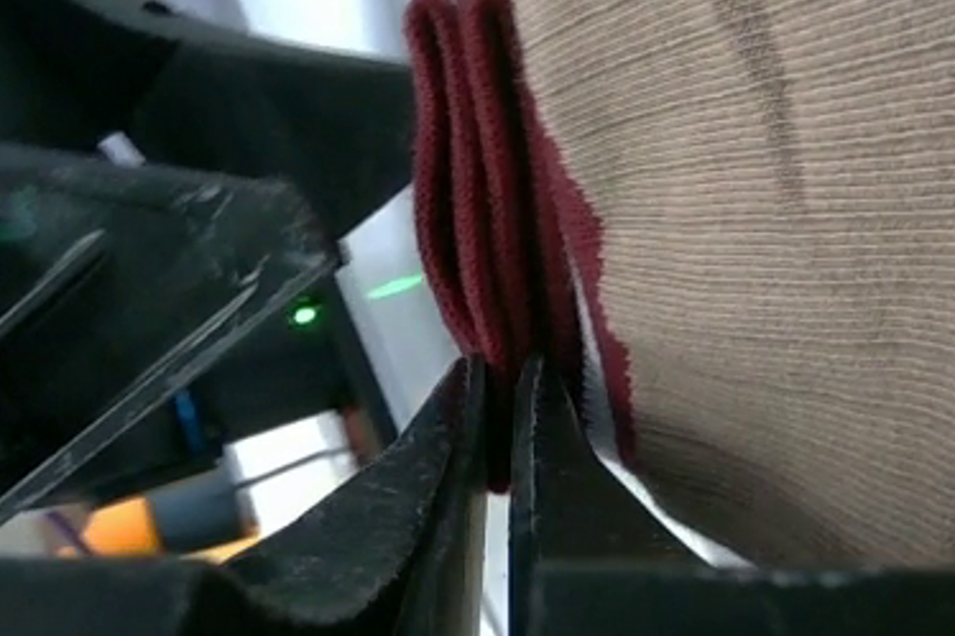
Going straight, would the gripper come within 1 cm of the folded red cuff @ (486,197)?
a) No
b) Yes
a
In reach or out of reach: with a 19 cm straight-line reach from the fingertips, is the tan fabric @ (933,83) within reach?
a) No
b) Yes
b
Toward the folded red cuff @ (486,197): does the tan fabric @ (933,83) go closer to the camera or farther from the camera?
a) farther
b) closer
a
